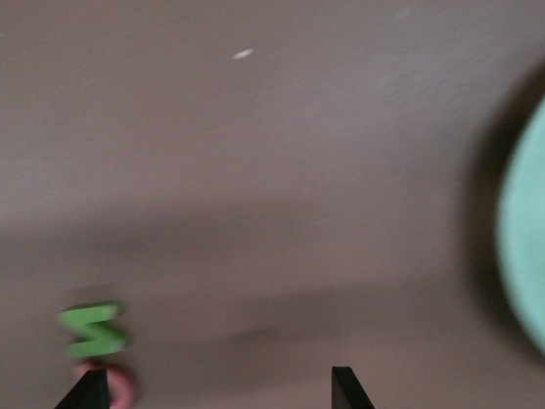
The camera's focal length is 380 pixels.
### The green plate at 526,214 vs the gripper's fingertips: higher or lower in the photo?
higher

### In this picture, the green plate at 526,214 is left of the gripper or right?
right

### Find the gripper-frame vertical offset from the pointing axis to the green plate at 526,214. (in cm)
up 6.7 cm

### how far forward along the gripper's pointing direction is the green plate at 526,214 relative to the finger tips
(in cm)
about 3.4 cm

